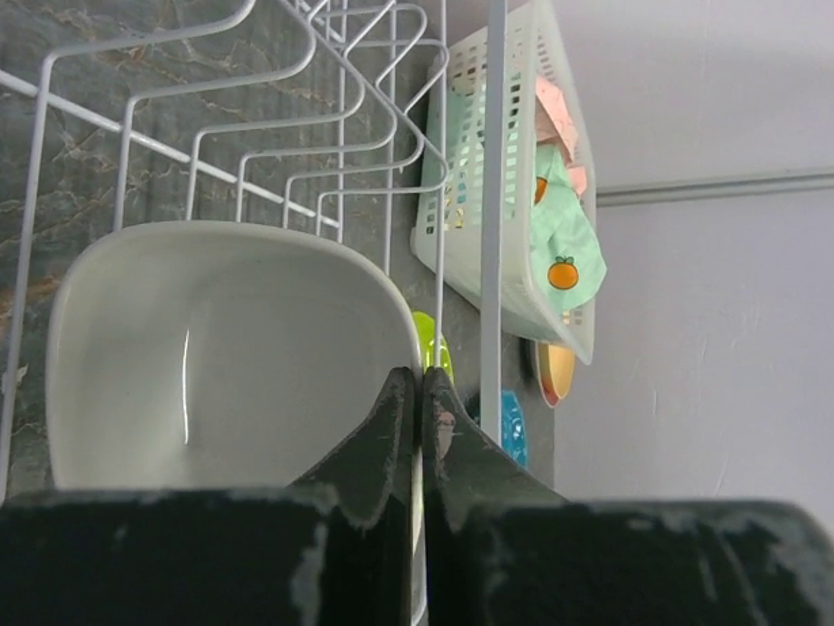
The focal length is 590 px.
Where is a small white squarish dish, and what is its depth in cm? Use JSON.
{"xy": [235, 333], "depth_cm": 17.1}
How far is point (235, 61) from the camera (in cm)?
29.0
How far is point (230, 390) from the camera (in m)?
0.173
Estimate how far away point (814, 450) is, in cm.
90.1
